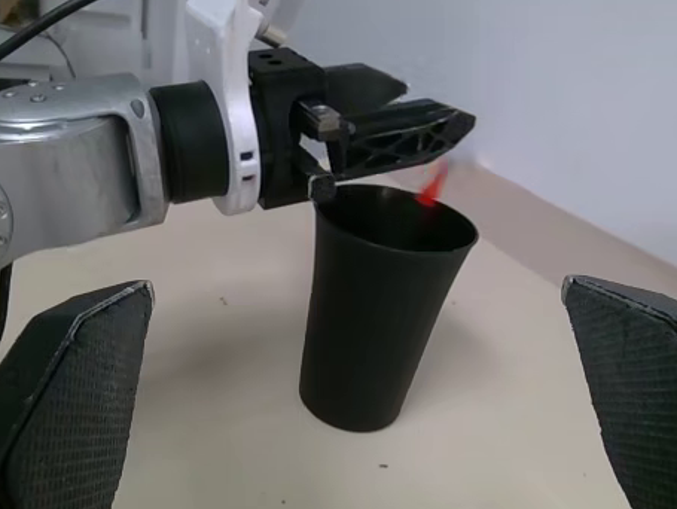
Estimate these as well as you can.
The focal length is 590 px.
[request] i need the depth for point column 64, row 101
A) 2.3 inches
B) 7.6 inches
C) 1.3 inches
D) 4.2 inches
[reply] B
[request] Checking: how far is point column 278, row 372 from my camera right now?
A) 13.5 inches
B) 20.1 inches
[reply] A
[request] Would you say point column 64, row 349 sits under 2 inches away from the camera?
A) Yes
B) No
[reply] B
